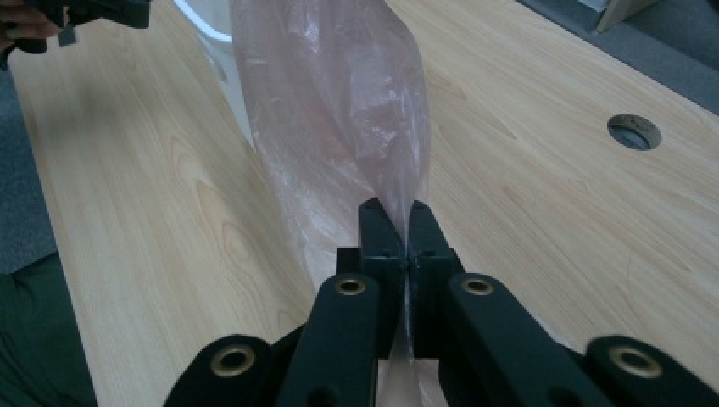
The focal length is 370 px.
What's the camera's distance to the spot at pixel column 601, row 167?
Around 346 millimeters
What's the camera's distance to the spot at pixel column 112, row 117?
Around 404 millimeters
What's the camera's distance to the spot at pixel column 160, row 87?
Around 428 millimeters
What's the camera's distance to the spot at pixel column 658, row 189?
Around 331 millimeters
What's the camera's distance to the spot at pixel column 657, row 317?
Around 271 millimeters
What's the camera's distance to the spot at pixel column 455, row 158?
Around 357 millimeters
